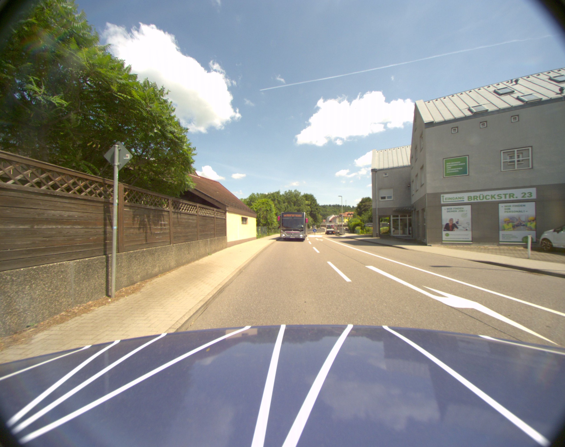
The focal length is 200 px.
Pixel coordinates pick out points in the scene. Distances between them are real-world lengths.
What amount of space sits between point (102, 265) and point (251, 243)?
12.9 meters

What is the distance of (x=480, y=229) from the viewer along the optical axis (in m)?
12.6

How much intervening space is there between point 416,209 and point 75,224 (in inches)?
874

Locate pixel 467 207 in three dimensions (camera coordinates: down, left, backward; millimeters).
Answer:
(-1176, -11894, -12859)

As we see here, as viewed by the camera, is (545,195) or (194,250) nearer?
(194,250)

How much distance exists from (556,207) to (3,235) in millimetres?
20782

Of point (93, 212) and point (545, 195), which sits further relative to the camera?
point (545, 195)

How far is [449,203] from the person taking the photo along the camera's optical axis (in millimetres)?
13271

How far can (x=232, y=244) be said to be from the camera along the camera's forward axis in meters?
13.2

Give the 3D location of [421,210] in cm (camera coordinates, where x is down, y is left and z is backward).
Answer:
(-125, -1131, -1631)

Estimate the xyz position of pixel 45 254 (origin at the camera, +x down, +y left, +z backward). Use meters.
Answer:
(0.43, 3.61, -3.01)

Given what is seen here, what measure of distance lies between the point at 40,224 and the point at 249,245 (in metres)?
12.2

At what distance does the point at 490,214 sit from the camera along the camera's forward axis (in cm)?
1237

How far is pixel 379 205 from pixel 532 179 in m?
13.3

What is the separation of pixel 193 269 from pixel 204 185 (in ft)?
41.7

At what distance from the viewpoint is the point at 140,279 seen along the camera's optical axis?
15.9 ft

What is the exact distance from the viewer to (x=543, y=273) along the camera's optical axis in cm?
621

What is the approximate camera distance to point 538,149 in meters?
11.4

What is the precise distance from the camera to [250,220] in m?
17.9

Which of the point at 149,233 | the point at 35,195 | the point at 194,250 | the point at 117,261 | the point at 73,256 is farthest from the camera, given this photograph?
the point at 194,250

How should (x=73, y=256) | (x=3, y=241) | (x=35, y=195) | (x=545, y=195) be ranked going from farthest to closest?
1. (x=545, y=195)
2. (x=73, y=256)
3. (x=35, y=195)
4. (x=3, y=241)

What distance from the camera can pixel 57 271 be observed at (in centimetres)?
316

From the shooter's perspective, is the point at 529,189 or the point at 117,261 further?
the point at 529,189
